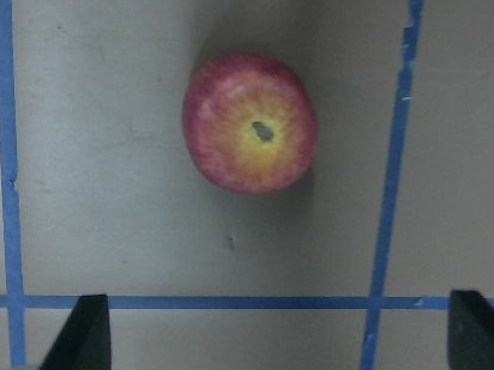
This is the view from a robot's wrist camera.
Along the direction of approach, how far does the red apple lie ahead of the tips? Answer in centimetres. Digits only.
12.3
Lateral offset, tool tip to the red apple? Answer in centimetres.
0.5 left
